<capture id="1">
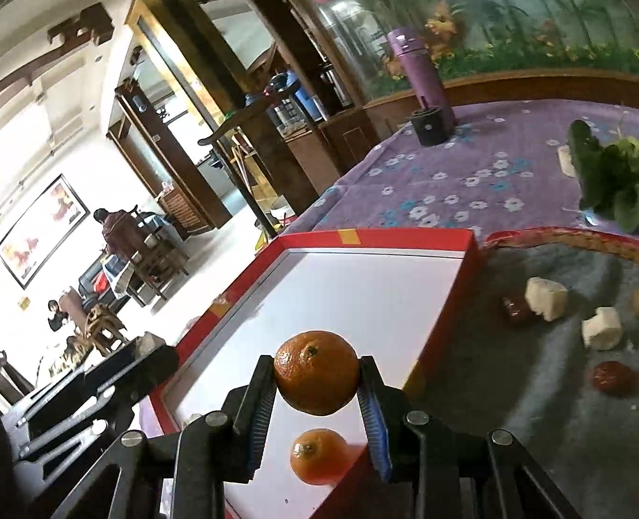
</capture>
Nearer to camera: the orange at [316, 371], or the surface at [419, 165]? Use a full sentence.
Comparing how far the orange at [316, 371] and the surface at [419, 165] are from the camera, the nearer is the orange at [316, 371].
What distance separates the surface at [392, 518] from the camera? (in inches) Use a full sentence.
From where the picture was taken, the surface at [392, 518] is about 3.9 inches away.
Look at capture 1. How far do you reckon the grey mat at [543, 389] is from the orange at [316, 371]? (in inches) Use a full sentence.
A straight line from the grey mat at [543, 389] to the orange at [316, 371] would be 5.1 inches long.
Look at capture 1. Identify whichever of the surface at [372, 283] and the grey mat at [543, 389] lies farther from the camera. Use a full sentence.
Comparing the surface at [372, 283] with the grey mat at [543, 389], the object at greater depth is the surface at [372, 283].
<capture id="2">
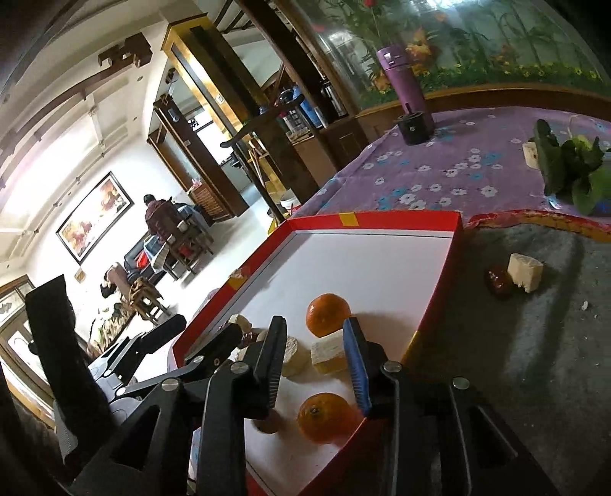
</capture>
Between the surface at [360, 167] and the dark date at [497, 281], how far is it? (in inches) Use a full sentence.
The vector from the dark date at [497, 281] to the surface at [360, 167] has a length of 14.6 inches.
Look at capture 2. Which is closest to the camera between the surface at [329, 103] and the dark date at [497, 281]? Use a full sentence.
Depth-wise, of the surface at [329, 103] and the dark date at [497, 281], the nearer is the dark date at [497, 281].
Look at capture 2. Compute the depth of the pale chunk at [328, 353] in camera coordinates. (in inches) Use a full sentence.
From where the picture was taken, the pale chunk at [328, 353] is about 5.7 inches away.
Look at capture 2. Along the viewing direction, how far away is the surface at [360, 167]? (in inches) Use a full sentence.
The estimated depth of the surface at [360, 167] from the camera is 17.2 inches.
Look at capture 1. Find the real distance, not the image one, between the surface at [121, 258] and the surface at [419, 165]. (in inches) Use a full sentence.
The 3D distance between the surface at [121, 258] and the surface at [419, 165] comes to 128.5 inches.
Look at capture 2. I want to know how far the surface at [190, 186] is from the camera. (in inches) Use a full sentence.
The surface at [190, 186] is at a depth of 169.5 inches.
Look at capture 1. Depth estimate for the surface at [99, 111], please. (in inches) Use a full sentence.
The depth of the surface at [99, 111] is 126.0 inches.
